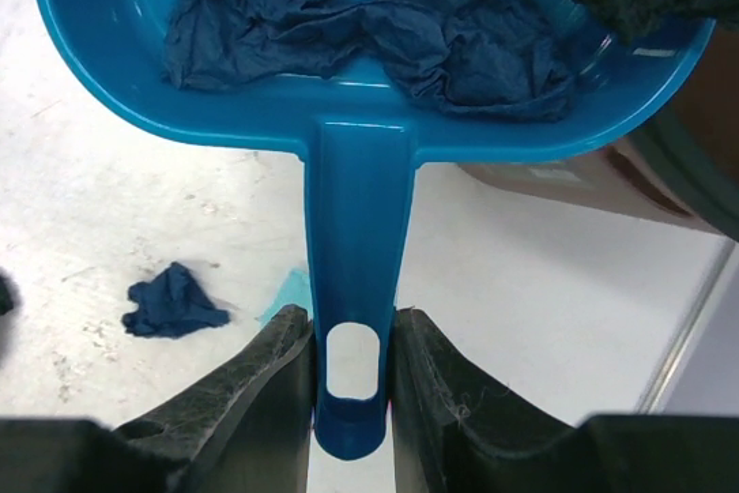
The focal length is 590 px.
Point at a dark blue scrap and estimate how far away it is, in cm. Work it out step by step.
Position in the image: (177, 311)
Edge pixels: (163, 273), (180, 337)
Apparent span = √((180 - 163)² + (337 - 273)²) = 66 px
True span ≈ 4.1 cm
Distance from the camera = focal length × true span / apparent span = 590 × 4.1 / 66 = 36.7 cm
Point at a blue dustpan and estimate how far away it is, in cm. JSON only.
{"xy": [361, 138], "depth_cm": 11.0}
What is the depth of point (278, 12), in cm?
11.0
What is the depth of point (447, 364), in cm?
9.7
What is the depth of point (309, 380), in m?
0.123
